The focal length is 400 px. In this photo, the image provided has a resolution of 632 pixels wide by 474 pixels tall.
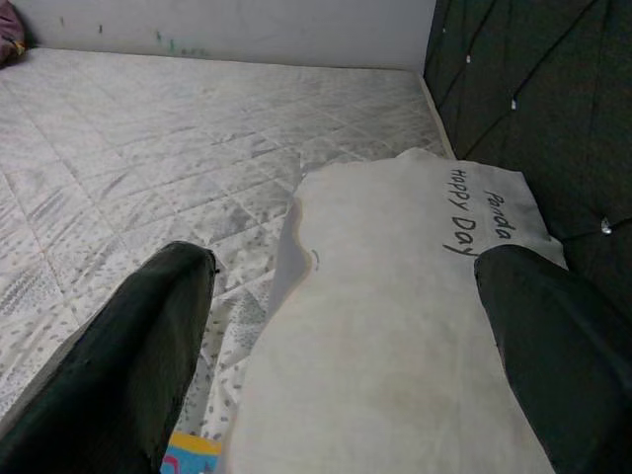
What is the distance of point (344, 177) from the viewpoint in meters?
0.52

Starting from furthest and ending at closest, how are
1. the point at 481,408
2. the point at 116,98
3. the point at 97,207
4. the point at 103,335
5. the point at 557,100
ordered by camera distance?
1. the point at 116,98
2. the point at 97,207
3. the point at 557,100
4. the point at 481,408
5. the point at 103,335

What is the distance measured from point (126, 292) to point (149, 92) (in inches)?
44.24

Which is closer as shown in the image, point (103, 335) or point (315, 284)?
point (103, 335)

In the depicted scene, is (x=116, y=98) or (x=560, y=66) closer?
(x=560, y=66)

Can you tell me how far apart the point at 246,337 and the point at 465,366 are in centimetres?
29.0

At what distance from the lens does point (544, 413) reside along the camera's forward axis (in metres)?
0.08

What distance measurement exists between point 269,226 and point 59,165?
0.45m

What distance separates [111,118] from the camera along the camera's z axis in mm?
924

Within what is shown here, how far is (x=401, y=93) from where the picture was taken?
108.3 centimetres

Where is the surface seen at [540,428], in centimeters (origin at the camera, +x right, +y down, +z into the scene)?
(4.4, 3.8, 7.8)

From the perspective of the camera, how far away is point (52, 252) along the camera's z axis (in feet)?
1.89

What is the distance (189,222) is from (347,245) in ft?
1.16

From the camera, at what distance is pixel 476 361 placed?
26.5 cm

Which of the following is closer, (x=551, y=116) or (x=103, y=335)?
(x=103, y=335)

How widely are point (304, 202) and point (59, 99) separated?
854 mm

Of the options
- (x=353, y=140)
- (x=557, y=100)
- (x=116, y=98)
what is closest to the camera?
(x=557, y=100)

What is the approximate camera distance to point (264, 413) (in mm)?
287

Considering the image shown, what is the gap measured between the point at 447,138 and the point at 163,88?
0.75 meters

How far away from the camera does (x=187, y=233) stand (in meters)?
0.62

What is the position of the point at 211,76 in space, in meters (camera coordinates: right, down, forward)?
(-0.299, -0.451, 1.152)

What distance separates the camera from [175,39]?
4.155 ft

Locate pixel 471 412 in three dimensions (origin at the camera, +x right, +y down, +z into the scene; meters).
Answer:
(0.094, 0.108, 0.243)
